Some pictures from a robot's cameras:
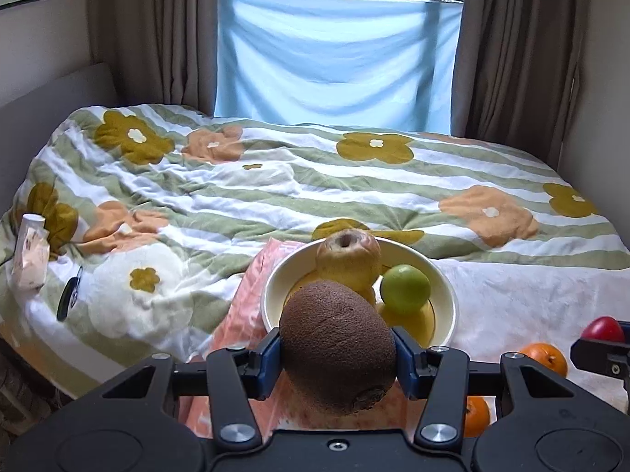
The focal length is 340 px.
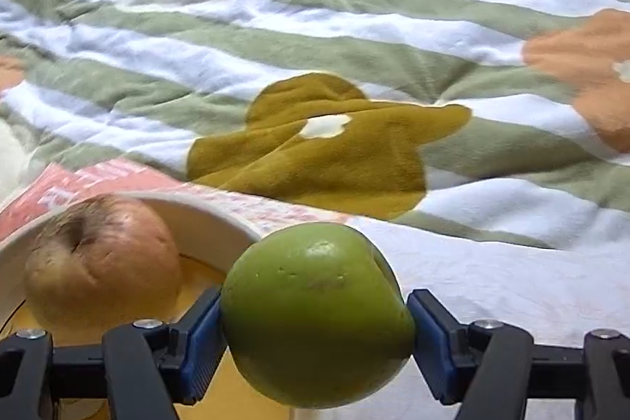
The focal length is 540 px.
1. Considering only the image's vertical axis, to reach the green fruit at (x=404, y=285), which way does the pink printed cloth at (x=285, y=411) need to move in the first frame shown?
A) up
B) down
A)
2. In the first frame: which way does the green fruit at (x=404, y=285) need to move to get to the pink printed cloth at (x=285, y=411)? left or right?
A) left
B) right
A)
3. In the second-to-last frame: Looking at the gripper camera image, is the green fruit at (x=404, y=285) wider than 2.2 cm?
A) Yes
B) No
A)
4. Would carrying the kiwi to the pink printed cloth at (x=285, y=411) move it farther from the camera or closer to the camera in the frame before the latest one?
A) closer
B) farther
B)
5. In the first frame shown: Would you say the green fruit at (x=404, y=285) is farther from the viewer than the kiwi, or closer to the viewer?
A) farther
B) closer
A)
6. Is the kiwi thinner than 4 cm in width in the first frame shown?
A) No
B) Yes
A)
